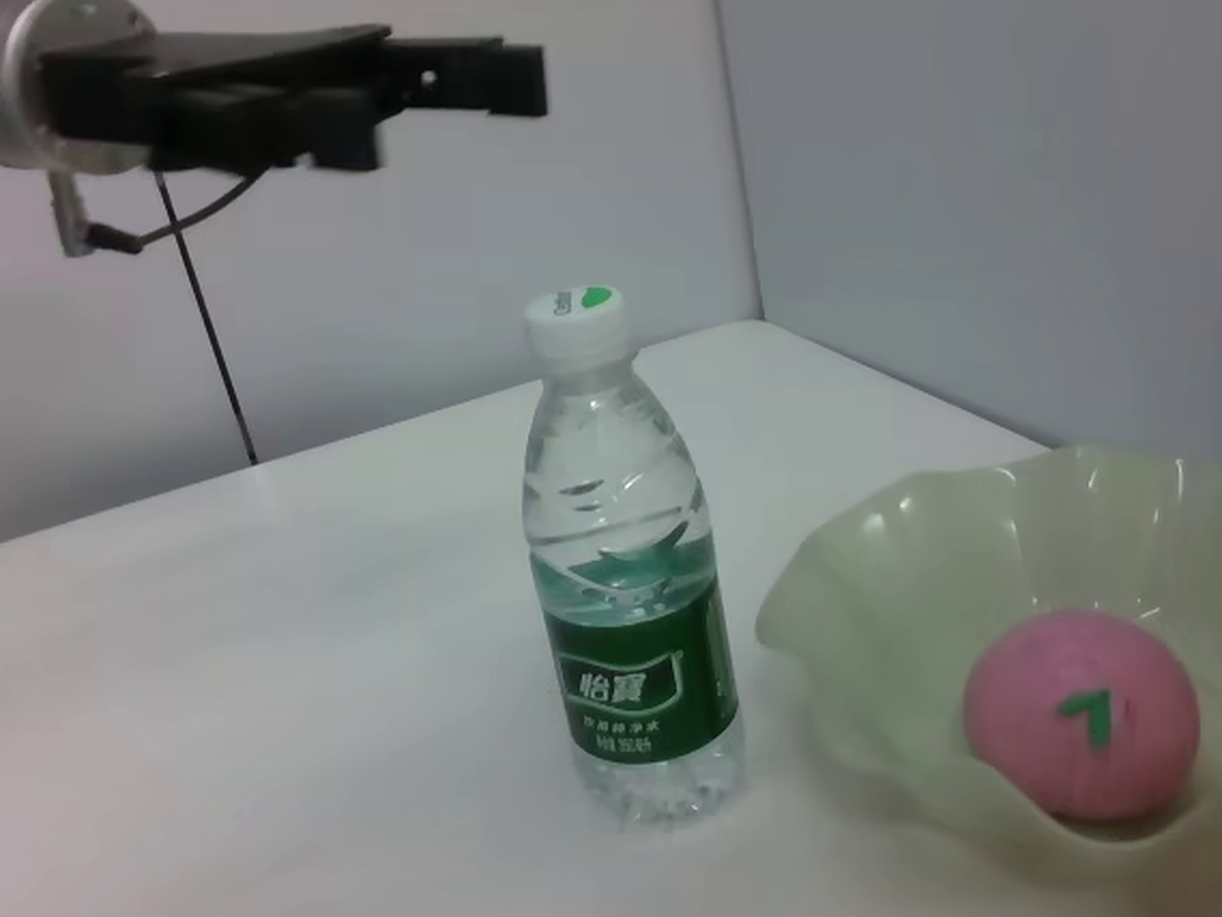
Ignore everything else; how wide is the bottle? 58 millimeters
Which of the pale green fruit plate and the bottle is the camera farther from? the pale green fruit plate
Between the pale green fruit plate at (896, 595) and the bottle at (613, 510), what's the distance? 148 millimeters
